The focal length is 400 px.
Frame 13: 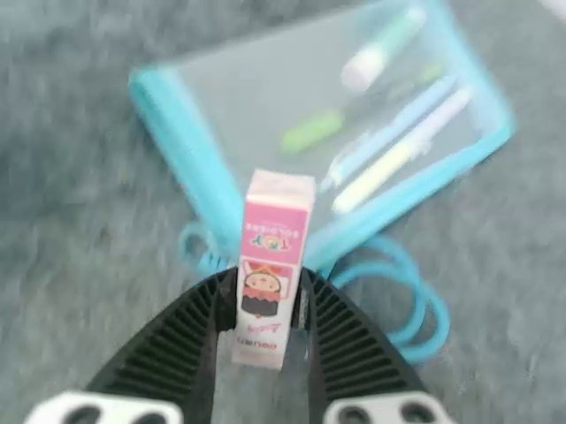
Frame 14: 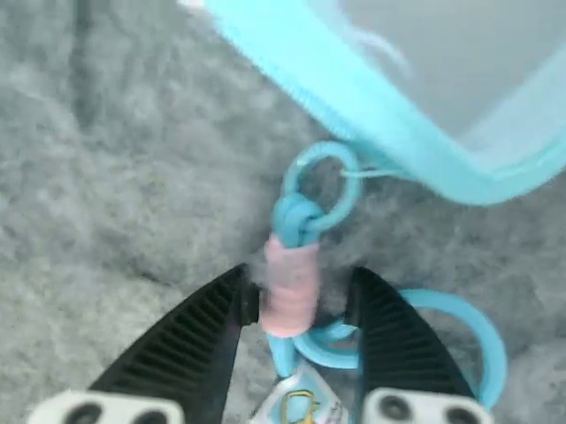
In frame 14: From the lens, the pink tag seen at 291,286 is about 0.11 m away.
